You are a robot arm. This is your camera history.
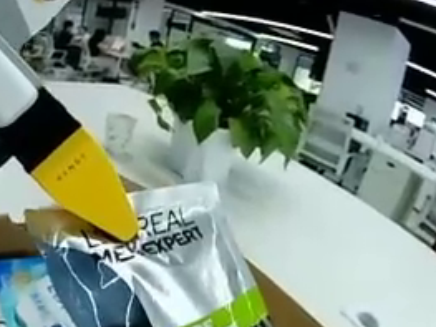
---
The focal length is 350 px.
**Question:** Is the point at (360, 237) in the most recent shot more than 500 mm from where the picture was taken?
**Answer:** yes

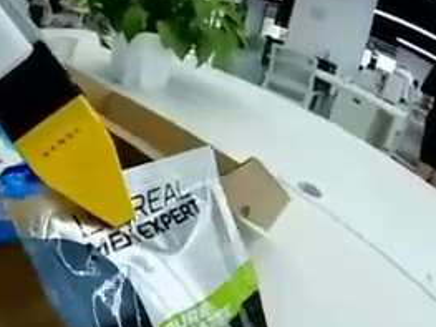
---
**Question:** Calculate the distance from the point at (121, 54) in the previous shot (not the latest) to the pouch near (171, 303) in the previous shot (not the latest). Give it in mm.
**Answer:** About 6194 mm apart.

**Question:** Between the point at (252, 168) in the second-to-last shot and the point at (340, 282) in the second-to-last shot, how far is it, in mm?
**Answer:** I'd say 485 mm.

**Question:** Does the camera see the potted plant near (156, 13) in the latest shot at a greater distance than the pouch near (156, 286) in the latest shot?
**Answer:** yes

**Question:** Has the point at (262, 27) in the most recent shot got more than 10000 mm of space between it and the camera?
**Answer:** no

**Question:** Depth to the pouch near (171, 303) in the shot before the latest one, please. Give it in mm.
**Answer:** Maybe 128 mm.

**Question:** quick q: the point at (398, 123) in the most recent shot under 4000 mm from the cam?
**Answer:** yes

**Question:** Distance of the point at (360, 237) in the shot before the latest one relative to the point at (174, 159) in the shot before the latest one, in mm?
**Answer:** Straight line: 457 mm.

